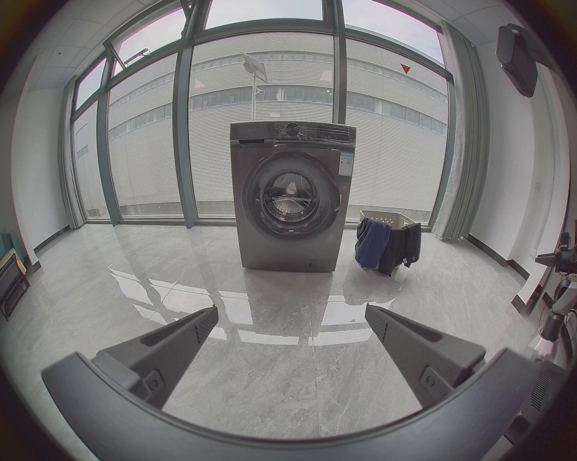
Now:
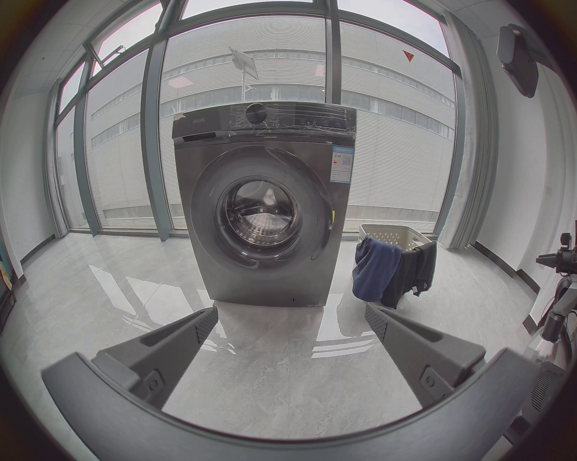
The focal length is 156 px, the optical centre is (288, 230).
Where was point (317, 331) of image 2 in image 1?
[329, 289]
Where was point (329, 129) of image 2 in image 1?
[338, 141]
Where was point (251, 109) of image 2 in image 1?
[289, 126]
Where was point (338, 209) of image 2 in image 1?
[344, 195]
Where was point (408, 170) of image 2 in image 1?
[404, 169]
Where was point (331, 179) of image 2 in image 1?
[339, 173]
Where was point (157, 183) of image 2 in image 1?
[186, 176]
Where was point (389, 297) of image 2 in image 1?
[384, 267]
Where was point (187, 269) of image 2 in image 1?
[217, 248]
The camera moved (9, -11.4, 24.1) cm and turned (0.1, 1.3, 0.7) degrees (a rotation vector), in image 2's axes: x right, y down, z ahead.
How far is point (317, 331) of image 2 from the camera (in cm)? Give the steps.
Match in image 1: (329, 289)
Lens distortion: too large to triangulate
Depth by eye ≈ 61.0 cm
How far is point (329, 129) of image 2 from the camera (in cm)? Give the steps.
Match in image 1: (338, 141)
Lens distortion: too large to triangulate
Depth by eye ≈ 38.7 cm
